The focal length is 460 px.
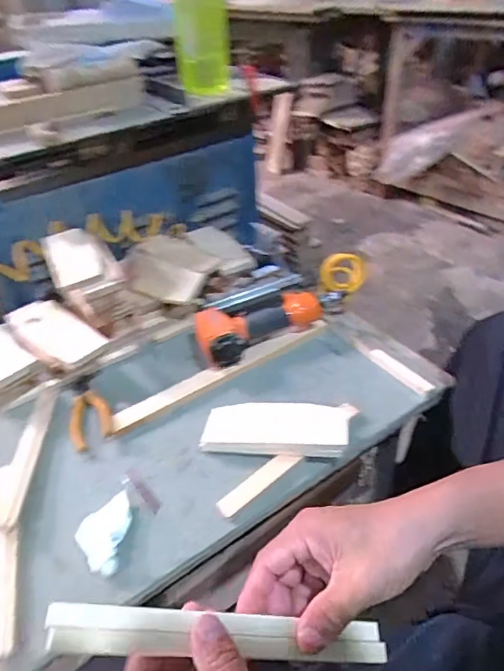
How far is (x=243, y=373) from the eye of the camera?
0.706 metres

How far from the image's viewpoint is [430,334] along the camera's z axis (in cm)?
147.2

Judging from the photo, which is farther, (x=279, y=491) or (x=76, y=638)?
(x=279, y=491)

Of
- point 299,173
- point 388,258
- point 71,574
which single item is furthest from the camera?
point 299,173

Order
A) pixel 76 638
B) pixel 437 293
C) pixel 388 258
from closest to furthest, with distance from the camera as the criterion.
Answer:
pixel 76 638 → pixel 437 293 → pixel 388 258

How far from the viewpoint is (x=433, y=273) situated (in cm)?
173.1

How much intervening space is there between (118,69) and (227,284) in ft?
1.597

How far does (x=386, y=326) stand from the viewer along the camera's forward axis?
1514 mm

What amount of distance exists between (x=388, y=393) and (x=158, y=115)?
26.19 inches

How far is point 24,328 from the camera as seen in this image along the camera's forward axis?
0.748 metres

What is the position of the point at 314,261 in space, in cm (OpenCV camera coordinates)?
(21.7, -25.6, 160.9)

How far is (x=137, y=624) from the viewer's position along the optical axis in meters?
0.288

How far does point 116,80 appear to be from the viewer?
3.014 feet

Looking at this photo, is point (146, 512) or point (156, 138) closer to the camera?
point (146, 512)

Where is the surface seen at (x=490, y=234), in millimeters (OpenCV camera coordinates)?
(957, -406, 1862)

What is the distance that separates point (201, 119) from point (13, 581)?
0.823 meters

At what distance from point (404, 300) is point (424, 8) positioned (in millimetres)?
1038

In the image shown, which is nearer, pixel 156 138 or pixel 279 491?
pixel 279 491

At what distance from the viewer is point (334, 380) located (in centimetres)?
69.9

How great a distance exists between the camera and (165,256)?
86.9 cm

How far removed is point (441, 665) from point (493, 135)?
176.8 cm

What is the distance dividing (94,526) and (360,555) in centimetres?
32.8

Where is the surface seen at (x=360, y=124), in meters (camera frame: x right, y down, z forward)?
(0.492, -0.964, 2.111)
